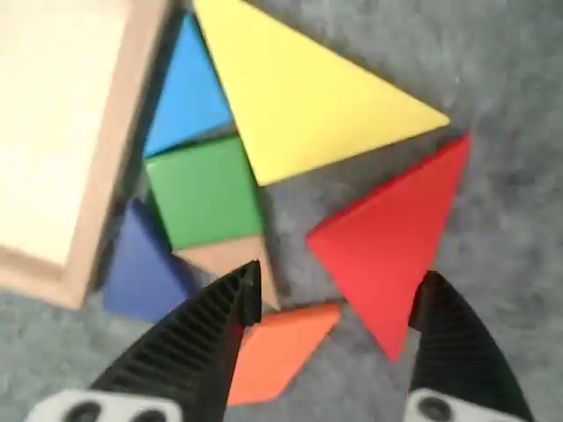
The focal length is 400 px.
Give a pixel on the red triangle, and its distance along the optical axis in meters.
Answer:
(392,243), 0.145 meters

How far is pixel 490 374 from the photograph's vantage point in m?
0.081

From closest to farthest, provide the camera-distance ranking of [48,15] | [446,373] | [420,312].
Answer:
[446,373], [420,312], [48,15]

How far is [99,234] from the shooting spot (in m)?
0.143

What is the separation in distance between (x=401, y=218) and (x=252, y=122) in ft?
0.204

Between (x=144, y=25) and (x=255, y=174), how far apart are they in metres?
0.056

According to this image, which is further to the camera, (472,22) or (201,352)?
(472,22)

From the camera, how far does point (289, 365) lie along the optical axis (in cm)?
16.8

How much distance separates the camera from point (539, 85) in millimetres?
137

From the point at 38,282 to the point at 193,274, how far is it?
0.185 feet

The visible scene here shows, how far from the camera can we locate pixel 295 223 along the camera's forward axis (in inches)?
6.02

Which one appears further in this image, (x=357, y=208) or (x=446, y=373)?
(x=357, y=208)

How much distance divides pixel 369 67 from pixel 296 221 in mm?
61

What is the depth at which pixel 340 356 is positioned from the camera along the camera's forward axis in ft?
0.575

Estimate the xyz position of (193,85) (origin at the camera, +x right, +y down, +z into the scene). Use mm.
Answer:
(-31, -40, 127)

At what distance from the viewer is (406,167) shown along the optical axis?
0.146 metres

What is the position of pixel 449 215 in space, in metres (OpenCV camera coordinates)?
(0.061, 0.002, 0.153)

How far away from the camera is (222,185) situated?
13.9 cm
